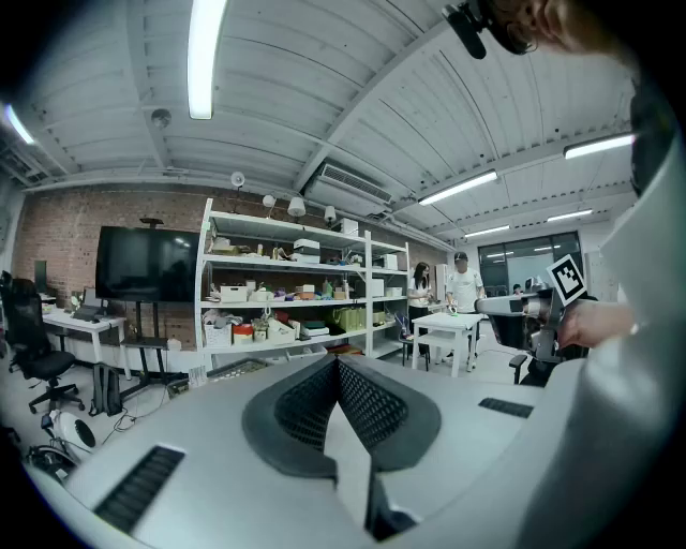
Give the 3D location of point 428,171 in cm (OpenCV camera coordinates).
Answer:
(134.0, -155.1, 198.6)

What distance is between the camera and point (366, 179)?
234.2 centimetres

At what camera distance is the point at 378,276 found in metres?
2.946

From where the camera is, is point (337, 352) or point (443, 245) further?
point (443, 245)

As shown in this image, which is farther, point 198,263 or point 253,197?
point 253,197

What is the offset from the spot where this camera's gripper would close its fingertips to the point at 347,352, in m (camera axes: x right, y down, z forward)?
(0.124, 1.014, 1.987)

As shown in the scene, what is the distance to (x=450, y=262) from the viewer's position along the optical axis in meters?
5.290

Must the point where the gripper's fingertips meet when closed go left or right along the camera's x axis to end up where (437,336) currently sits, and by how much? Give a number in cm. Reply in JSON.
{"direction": "right", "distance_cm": 115.3}

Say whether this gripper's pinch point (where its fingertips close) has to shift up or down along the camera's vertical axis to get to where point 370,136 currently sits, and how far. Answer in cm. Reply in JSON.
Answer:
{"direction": "up", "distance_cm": 164.4}

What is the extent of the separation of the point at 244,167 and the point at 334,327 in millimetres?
2555

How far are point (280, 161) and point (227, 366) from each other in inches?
92.71

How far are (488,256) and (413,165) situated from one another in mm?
4834

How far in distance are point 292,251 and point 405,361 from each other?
2375mm

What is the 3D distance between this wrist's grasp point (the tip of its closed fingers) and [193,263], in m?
1.806

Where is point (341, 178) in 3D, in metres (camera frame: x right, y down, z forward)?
(0.041, -1.271, 1.946)

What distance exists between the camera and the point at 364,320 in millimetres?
2128

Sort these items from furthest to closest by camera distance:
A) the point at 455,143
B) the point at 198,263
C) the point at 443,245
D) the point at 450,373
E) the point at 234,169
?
the point at 443,245 > the point at 234,169 > the point at 450,373 > the point at 455,143 > the point at 198,263

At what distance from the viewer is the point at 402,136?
4.765 ft

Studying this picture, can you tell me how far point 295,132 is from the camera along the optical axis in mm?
1261

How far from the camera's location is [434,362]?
204.2 cm

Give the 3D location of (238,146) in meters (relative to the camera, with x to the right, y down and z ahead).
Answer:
(-1.211, -1.565, 1.469)

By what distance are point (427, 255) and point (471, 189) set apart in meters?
2.480

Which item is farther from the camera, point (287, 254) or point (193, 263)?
point (287, 254)

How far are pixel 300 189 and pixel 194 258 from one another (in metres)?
1.724

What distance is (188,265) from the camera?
1.210 meters

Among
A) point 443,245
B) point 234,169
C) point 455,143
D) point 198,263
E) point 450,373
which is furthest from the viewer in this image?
point 443,245

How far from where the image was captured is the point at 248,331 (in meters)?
1.347
